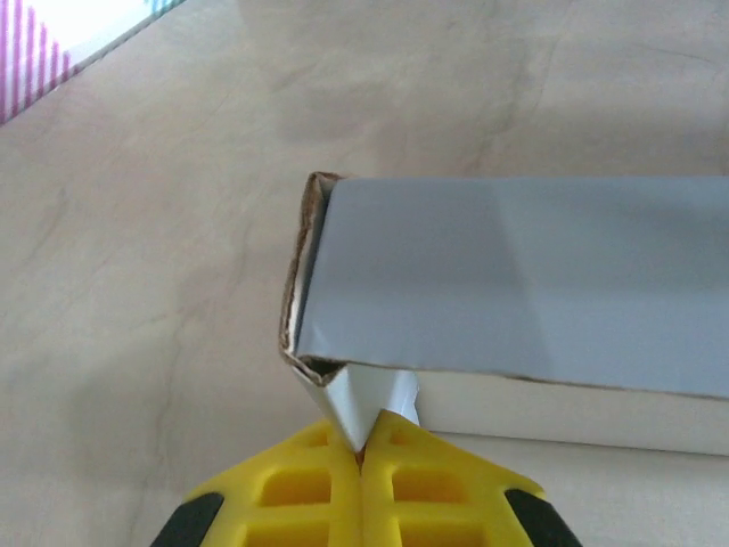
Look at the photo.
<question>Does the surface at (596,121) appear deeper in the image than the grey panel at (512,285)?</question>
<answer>Yes</answer>
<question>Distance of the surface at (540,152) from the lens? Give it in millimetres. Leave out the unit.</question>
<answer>237</answer>
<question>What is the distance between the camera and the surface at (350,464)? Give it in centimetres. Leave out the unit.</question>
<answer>7</answer>
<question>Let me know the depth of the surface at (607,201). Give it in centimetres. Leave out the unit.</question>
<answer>7</answer>
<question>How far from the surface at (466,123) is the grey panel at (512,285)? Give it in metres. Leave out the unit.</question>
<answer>0.22</answer>
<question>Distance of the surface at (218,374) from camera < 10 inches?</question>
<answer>Yes</answer>
